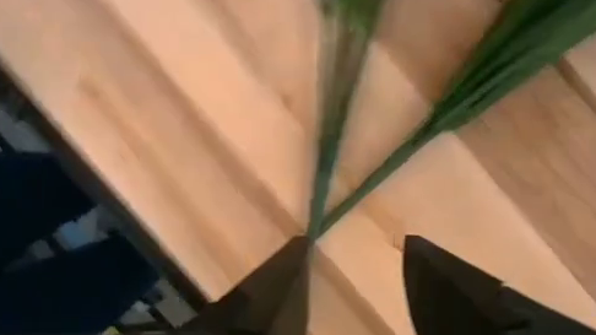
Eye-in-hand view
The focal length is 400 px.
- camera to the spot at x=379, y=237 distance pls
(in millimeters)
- 183 millimeters.
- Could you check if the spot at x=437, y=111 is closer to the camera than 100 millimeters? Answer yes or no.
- No.
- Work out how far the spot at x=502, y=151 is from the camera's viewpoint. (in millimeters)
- Somewhere near 146 millimeters.
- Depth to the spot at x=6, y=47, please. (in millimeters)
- Its depth is about 254 millimeters.
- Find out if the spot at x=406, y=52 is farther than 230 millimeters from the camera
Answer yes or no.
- No.
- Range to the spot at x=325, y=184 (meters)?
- Looks like 0.186 meters.
